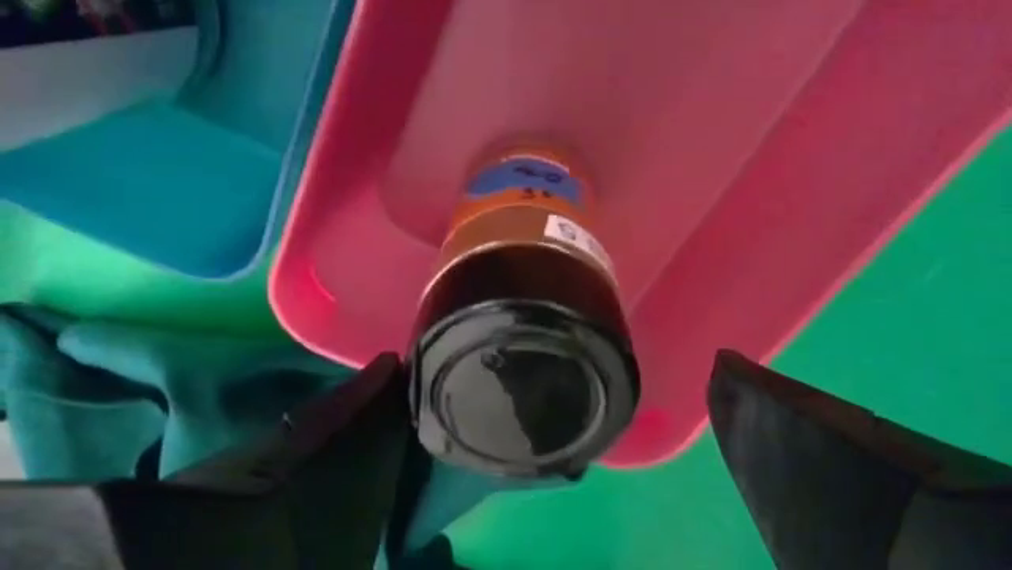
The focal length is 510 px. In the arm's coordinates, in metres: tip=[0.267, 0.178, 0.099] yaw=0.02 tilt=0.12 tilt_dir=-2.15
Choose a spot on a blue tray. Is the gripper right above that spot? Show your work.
Blue tray: at (174, 174)
Going straight down, the gripper lands at: (558, 379)
Error right in the picture ≈ -0.109 m
Error up in the picture ≈ 0.032 m
Picture right, in the arm's axes = (cos(yaw), sin(yaw)) = (cos(0.02), sin(0.02)) = (1.000, 0.020)
Picture up, in the arm's axes = (-sin(yaw), cos(yaw)) = (-0.020, 1.000)
Move = error right · picture right + error up · picture up = -0.109 · (1.000, 0.020) + 0.032 · (-0.020, 1.000) = (-0.110, 0.030) m
Goal = tip + move = (0.267, 0.178) + (-0.110, 0.030) = (0.157, 0.208) m
Distance to move = √((-0.110)² + 0.030²) = 0.114 m
Lined up (within 0.02 m)? 0.114 ≥ 0.02, so no
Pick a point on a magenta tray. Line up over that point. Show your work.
Magenta tray: at (743, 143)
Going straight down, the gripper lands at: (558, 379)
Error right in the picture ≈ 0.062 m
Error up in the picture ≈ 0.036 m
Picture right, in the arm's axes = (cos(yaw), sin(yaw)) = (cos(0.02), sin(0.02)) = (1.000, 0.020)
Picture up, in the arm's axes = (-sin(yaw), cos(yaw)) = (-0.020, 1.000)
Move = error right · picture right + error up · picture up = 0.062 · (1.000, 0.020) + 0.036 · (-0.020, 1.000) = (0.061, 0.037) m
Goal = tip + move = (0.267, 0.178) + (0.061, 0.037) = (0.328, 0.215) m
Distance to move = √(0.061² + 0.037²) = 0.071 m
Already lined up (within 0.02 m)? 0.071 ≥ 0.02, so no
